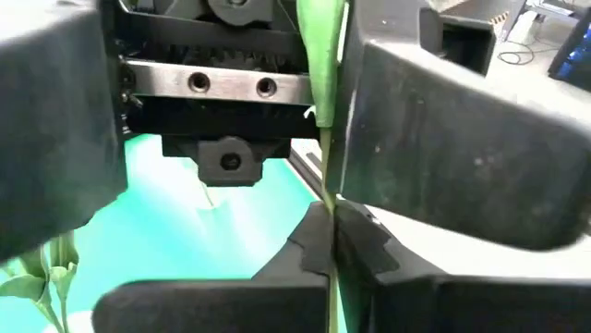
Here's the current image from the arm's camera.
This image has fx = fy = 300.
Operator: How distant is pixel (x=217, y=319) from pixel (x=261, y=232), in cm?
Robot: about 50.4 cm
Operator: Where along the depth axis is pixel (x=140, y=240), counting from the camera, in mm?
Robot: about 527 mm
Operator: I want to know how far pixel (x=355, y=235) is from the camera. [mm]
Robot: about 76 mm
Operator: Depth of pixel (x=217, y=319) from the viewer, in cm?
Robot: about 3.4 cm
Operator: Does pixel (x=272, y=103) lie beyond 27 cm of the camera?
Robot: no
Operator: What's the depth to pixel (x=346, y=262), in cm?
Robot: about 7.8 cm
